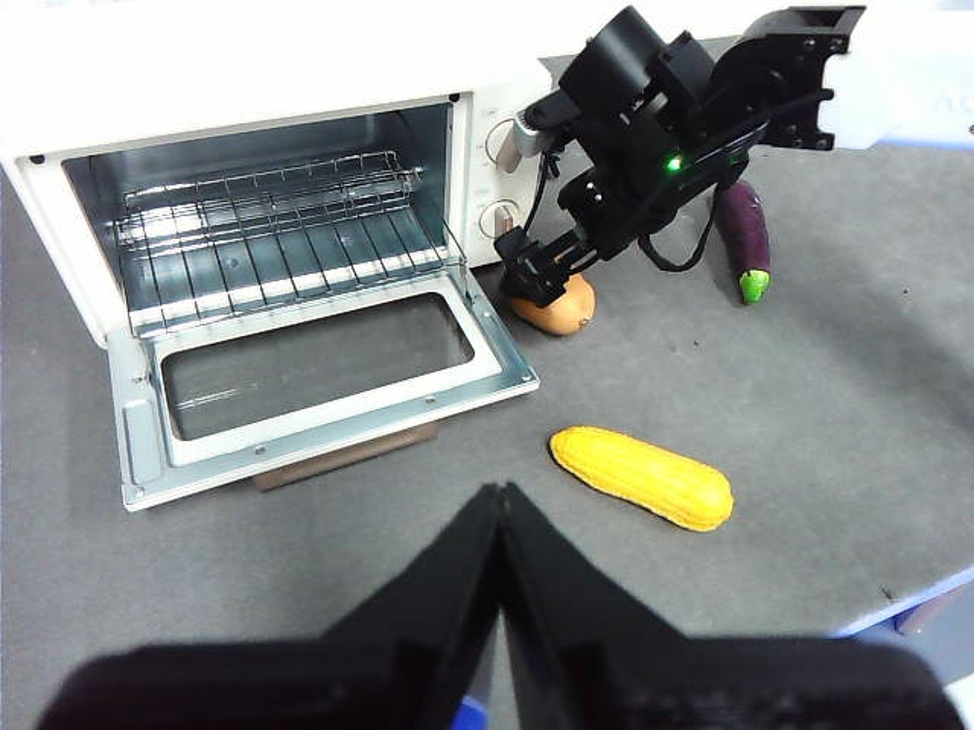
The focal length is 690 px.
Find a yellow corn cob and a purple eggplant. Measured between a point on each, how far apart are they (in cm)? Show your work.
Yellow corn cob: at (677, 487), depth ~ 48.1 cm
Purple eggplant: at (738, 212), depth ~ 69.3 cm
Gap across the image ~ 26.5 cm
Depth gap = 69.3 - 48.1 = 21.2 cm
Straight-line distance = sqrt(gap across the image**2 + depth gap**2) = sqrt(26.5**2 + 21.2**2) = 33.9 cm
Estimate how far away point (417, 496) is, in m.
0.51
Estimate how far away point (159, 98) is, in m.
0.43
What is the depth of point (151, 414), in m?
0.47
